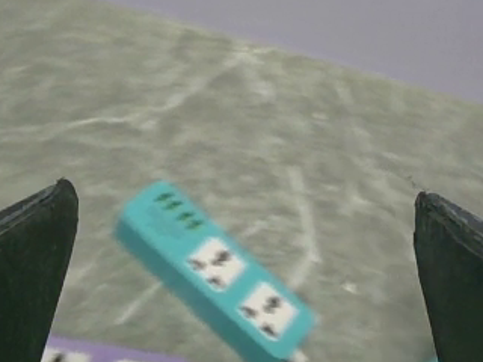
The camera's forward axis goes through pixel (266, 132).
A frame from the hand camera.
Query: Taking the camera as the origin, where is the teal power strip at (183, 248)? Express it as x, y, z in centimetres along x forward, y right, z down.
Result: (42.6, -6.0, 8.4)
